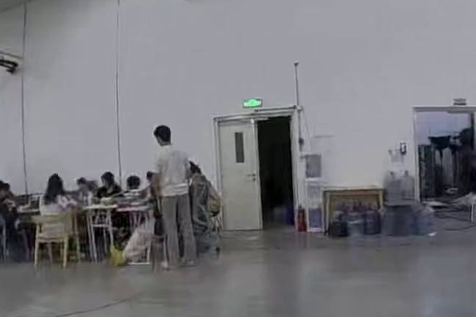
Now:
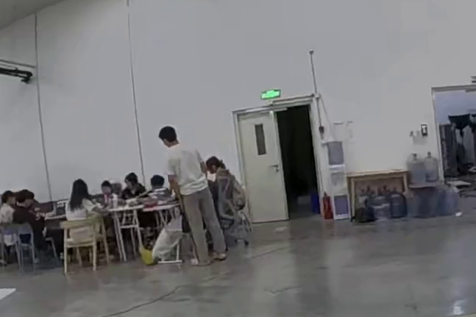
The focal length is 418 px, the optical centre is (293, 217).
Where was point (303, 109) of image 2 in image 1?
[284, 120]
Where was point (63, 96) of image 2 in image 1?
[47, 89]
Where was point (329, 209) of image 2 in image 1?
[303, 221]
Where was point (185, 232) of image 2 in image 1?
[157, 234]
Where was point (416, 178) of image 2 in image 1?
[392, 196]
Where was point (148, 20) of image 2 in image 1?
[137, 20]
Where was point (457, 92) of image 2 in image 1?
[440, 113]
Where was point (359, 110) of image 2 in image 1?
[340, 125]
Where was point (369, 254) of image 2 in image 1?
[340, 268]
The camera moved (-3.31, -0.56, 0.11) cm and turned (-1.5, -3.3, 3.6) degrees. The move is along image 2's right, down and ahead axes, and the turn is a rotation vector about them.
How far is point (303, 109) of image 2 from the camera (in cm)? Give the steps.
Match in image 1: (284, 120)
Lens distortion: small
Corrected for the turn = (284, 120) rotated by (1.5, 3.3, -3.6) degrees = (302, 108)
Shift in x = 302 - 303 = -1 px, too small to triangulate
Estimated depth ≈ 705.8 cm
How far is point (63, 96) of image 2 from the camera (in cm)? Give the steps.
Match in image 1: (47, 89)
Lens distortion: too large to triangulate
Estimated depth ≈ 729.8 cm
